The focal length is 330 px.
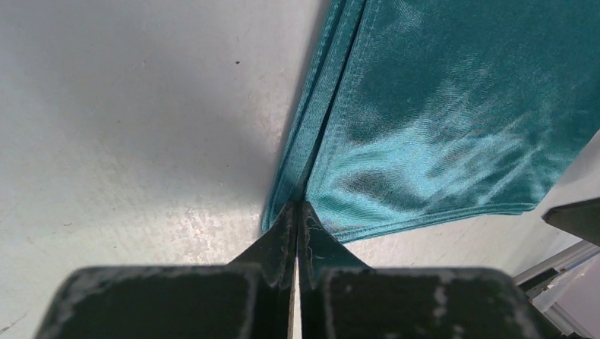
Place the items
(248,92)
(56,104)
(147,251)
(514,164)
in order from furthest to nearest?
1. (514,164)
2. (147,251)
3. (248,92)
4. (56,104)

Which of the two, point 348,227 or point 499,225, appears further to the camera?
point 499,225

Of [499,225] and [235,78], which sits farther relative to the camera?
[499,225]

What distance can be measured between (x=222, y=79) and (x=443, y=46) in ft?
0.300

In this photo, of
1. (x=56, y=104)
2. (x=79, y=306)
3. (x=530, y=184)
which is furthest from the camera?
(x=530, y=184)

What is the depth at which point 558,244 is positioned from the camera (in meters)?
0.431

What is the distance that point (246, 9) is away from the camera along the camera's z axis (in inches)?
3.65

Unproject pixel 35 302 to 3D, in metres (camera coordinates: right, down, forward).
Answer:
(-0.099, 0.050, 0.122)

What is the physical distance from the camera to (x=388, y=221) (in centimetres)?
19.3

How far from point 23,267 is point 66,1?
0.091 metres

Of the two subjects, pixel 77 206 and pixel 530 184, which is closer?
pixel 77 206

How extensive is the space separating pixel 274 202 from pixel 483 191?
16.2 cm

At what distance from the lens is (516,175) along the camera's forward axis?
0.232 metres

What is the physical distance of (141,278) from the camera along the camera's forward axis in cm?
3.4

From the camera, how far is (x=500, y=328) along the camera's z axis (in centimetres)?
3.0

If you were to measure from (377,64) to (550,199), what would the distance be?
282 mm

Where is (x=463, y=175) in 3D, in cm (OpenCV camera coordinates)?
(10.1, 0.4, 20.1)

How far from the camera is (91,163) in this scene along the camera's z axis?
0.100m

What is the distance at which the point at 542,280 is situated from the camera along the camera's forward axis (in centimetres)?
47.6

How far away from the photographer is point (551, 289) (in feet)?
1.898

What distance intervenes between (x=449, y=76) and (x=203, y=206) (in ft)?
0.393

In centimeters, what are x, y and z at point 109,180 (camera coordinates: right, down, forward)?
(-6.2, 0.4, 10.6)

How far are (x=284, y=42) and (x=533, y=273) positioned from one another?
0.527 meters
